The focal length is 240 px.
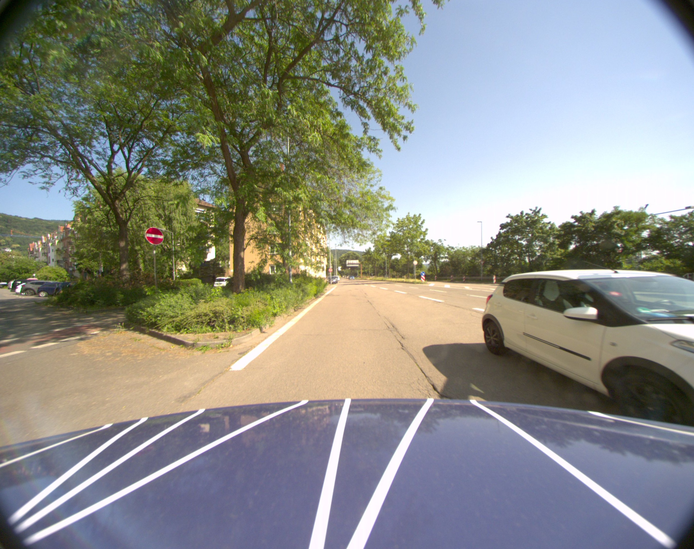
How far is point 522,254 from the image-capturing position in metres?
36.8

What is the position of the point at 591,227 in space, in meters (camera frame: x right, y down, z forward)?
(23.39, -4.74, 23.50)

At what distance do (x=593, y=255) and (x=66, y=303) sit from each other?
4165cm

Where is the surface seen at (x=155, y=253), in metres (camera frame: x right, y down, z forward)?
(-14.73, -1.81, 18.64)

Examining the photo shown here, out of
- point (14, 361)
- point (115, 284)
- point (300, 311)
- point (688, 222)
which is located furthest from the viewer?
point (688, 222)

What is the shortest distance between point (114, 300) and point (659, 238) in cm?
3663

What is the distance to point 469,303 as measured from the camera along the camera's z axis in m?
12.4

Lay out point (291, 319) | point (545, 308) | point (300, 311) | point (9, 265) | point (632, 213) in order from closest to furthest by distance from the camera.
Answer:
point (545, 308), point (291, 319), point (300, 311), point (632, 213), point (9, 265)

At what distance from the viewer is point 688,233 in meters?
18.6

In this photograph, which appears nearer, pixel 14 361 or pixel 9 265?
pixel 14 361

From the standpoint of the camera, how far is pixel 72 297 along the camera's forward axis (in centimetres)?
1265

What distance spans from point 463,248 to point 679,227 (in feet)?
103

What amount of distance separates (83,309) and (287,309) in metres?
10.2

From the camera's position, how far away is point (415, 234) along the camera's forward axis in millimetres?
36801

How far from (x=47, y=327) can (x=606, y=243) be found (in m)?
39.6

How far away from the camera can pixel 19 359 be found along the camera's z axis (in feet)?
17.2

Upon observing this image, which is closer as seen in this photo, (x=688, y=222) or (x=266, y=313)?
(x=266, y=313)

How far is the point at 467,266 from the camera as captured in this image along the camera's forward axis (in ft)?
172

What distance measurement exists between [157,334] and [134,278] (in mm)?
13530

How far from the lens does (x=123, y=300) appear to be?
11308 mm

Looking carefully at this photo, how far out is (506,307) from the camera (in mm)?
4108

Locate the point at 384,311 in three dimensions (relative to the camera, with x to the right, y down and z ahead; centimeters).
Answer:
(160, 152, 1072)

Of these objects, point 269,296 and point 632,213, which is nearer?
point 269,296
